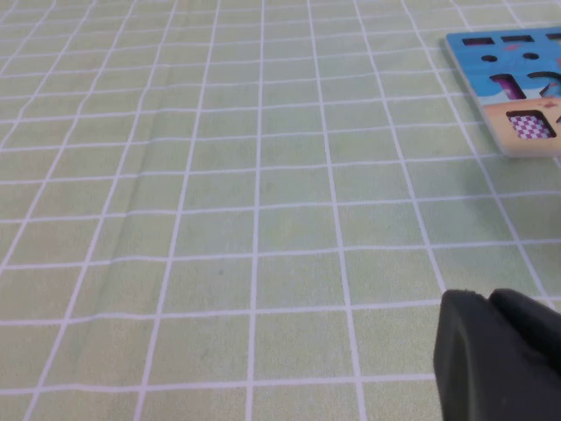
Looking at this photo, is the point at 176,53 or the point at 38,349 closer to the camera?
the point at 38,349

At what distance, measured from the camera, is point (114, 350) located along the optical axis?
0.848 ft

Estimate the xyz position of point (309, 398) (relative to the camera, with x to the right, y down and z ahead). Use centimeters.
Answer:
(1.2, 8.0, 23.3)

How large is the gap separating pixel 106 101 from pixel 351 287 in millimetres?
276

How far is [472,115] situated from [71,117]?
30.7 cm

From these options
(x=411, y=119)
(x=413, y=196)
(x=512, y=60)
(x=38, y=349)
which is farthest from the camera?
(x=512, y=60)

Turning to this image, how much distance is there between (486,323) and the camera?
0.311 ft

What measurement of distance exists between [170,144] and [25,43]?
26.0 centimetres

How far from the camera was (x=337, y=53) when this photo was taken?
0.477 metres

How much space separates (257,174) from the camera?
355 millimetres

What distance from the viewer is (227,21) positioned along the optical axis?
546mm

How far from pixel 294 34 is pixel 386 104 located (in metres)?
0.152

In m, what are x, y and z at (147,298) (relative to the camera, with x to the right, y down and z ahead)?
(-0.070, 0.043, 0.281)

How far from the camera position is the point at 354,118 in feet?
1.302

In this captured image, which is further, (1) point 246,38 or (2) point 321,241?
(1) point 246,38

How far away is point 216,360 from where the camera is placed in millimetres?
250

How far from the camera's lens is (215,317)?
10.56 inches

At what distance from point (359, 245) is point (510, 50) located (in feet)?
0.855

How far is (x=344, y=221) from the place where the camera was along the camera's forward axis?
31.5 cm

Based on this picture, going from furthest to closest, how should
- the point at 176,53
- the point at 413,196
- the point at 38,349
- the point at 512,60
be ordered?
the point at 176,53
the point at 512,60
the point at 413,196
the point at 38,349

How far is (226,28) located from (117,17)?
0.128 metres

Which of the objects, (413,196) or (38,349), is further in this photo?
(413,196)

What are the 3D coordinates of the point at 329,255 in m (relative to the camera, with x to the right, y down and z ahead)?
(0.026, 0.022, 0.295)
